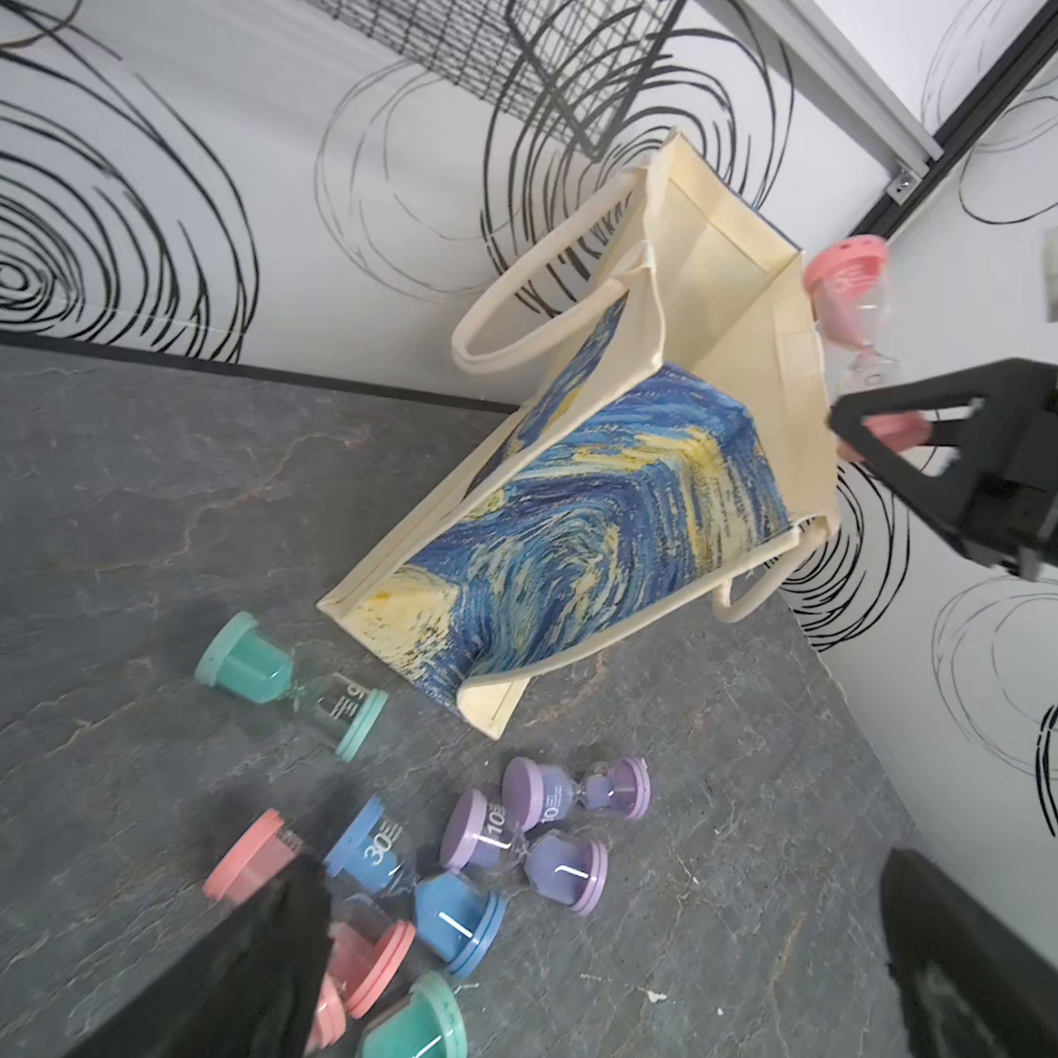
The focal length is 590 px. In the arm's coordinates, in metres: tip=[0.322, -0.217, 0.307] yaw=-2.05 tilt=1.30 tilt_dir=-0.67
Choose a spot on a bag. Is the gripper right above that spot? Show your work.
Bag: at (651, 479)
Spot straight below the gripper: (244, 1057)
Error right in the picture ≈ 0.089 m
Error up in the picture ≈ 0.226 m
Picture right, in the arm's axes = (cos(yaw), sin(yaw)) = (cos(-2.05), sin(-2.05)) = (-0.461, -0.887)
Picture up, in the arm's axes = (-sin(yaw), cos(yaw)) = (0.887, -0.461)
Move = error right × picture right + error up × picture up = 0.089 × (-0.461, -0.887) + 0.226 × (0.887, -0.461) = (0.159, -0.183) m
Goal = tip + move = (0.322, -0.217) + (0.159, -0.183) = (0.481, -0.400) m
Distance to move = √(0.159² + (-0.183)²) = 0.242 m
Lined up (within 0.02 m)? 0.242 ≥ 0.02, so no
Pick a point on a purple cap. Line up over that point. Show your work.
Purple cap: at (464, 828)
Spot straight below the gripper: (244, 1057)
Error right in the picture ≈ 0.078 m
Error up in the picture ≈ 0.101 m
Picture right, in the arm's axes = (cos(yaw), sin(yaw)) = (cos(-2.05), sin(-2.05)) = (-0.461, -0.887)
Picture up, in the arm's axes = (-sin(yaw), cos(yaw)) = (0.887, -0.461)
Move = error right × picture right + error up × picture up = 0.078 × (-0.461, -0.887) + 0.101 × (0.887, -0.461) = (0.054, -0.116) m
Goal = tip + move = (0.322, -0.217) + (0.054, -0.116) = (0.376, -0.333) m
Distance to move = √(0.054² + (-0.116)²) = 0.128 m
Already lined up (within 0.02 m)? 0.128 ≥ 0.02, so no
